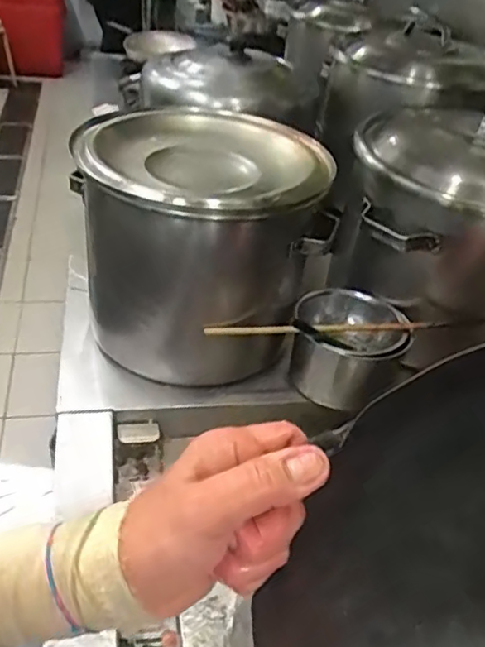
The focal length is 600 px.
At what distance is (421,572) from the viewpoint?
473mm

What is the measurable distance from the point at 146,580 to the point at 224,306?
2.062ft

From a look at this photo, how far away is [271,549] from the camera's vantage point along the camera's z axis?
1.004ft

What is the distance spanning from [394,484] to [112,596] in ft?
0.686

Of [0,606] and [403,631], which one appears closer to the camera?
[0,606]

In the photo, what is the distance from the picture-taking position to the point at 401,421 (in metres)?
0.363

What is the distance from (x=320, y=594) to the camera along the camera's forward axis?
1.463 ft

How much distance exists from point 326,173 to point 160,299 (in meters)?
0.304

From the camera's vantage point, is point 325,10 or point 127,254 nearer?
point 127,254

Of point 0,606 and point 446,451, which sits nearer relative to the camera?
point 0,606

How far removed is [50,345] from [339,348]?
151.6 cm

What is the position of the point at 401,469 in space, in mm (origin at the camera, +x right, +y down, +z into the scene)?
(108, 100, 412)

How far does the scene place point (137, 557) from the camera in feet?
0.945

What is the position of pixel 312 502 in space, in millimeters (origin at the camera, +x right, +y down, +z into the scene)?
(47, 120, 402)

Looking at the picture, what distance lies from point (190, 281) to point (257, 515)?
0.604 meters

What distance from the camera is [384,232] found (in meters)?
0.902

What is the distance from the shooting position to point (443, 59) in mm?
1174

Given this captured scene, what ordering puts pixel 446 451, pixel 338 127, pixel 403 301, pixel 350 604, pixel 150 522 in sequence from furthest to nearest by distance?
1. pixel 338 127
2. pixel 403 301
3. pixel 350 604
4. pixel 446 451
5. pixel 150 522

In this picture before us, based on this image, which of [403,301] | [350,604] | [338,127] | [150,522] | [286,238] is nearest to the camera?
[150,522]

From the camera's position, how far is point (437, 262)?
0.885 meters

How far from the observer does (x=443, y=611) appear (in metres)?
0.489

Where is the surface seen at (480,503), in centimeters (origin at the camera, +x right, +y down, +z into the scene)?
(17.7, 13.4, 45.2)

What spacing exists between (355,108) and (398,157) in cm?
26.9
